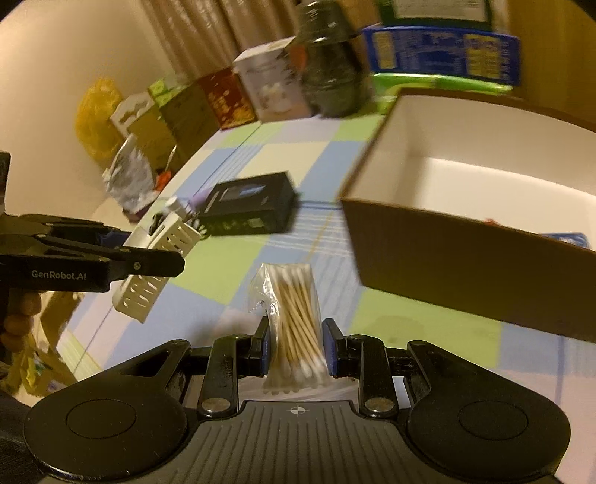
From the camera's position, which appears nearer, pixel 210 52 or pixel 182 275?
pixel 182 275

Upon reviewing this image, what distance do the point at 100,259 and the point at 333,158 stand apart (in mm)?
392

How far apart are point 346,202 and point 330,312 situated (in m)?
0.123

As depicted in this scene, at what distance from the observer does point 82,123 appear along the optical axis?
3.568 ft

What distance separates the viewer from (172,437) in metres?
0.044

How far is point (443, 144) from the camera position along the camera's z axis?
1.103ft

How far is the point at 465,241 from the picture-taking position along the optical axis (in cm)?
16.3

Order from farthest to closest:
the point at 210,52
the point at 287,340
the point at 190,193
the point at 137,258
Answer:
the point at 210,52
the point at 190,193
the point at 137,258
the point at 287,340

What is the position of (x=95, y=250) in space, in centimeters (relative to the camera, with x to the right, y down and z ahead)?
(-12.3, -0.5, 13.9)

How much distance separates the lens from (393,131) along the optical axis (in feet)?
0.948

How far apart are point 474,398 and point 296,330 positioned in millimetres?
89

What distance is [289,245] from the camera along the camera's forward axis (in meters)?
0.349

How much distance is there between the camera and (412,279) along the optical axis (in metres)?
0.230

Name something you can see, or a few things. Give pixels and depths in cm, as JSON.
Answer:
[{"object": "box", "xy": [466, 261], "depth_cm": 17.6}]

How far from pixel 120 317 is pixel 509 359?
0.491m

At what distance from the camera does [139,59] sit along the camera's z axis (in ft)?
4.437

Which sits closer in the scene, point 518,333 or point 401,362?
point 401,362

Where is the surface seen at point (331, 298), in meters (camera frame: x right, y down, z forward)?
(0.036, 0.041, 0.284)
